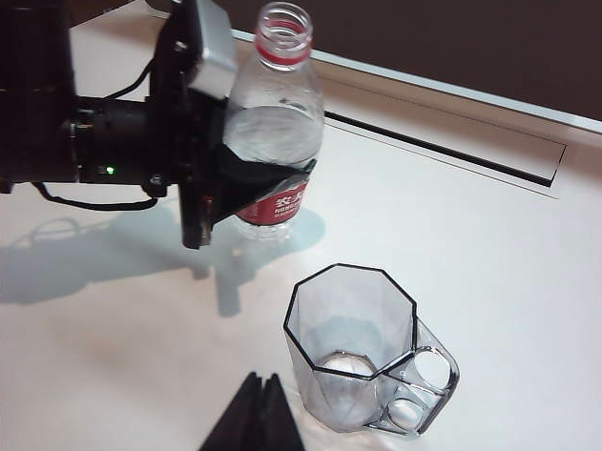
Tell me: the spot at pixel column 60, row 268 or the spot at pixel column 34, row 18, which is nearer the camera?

The nearer one is the spot at pixel column 34, row 18.

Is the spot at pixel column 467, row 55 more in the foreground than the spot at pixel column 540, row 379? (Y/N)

N

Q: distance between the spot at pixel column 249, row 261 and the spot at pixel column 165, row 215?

Best guess: 119 mm.

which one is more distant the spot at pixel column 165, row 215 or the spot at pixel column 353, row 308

The spot at pixel column 165, row 215 is the more distant one.

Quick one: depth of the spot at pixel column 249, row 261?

About 428 mm.

